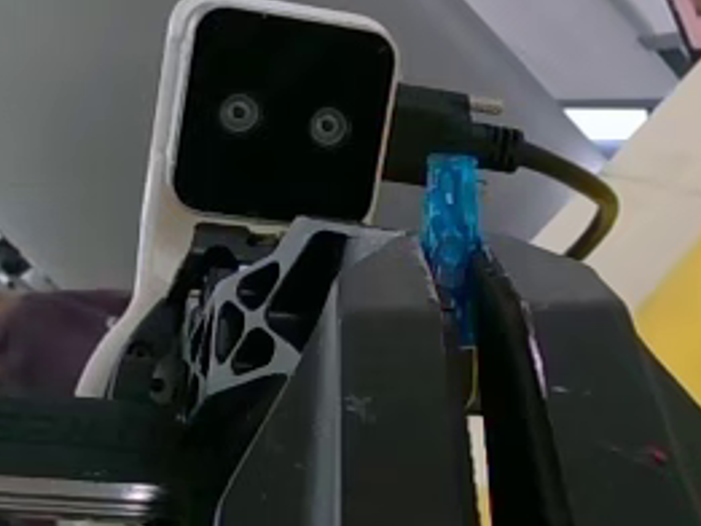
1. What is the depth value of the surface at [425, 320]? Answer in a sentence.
The surface at [425, 320] sits 7.7 cm from the camera.
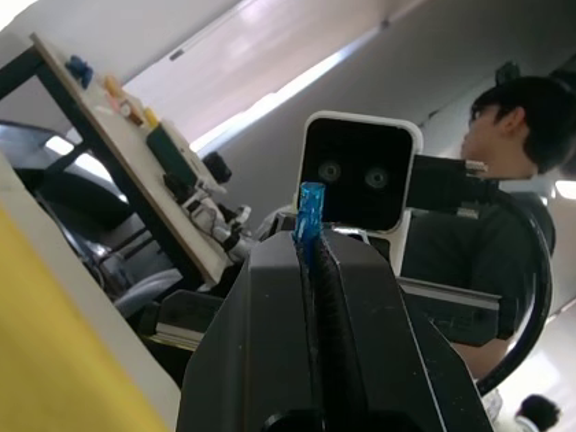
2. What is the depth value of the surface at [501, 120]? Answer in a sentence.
The surface at [501, 120] sits 123.5 cm from the camera.
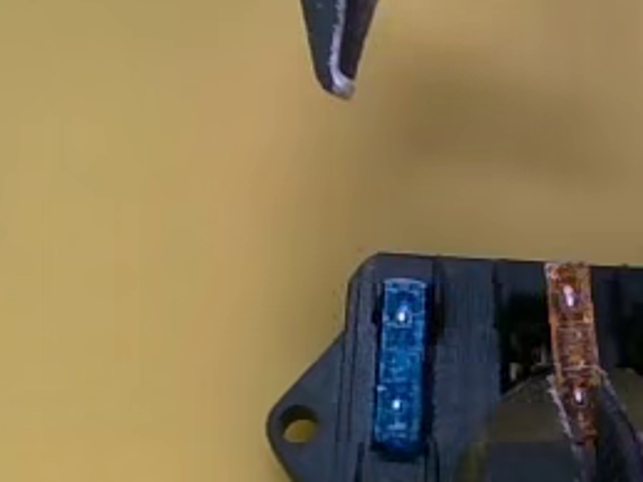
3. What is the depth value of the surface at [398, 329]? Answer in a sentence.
The surface at [398, 329] sits 12.0 cm from the camera.
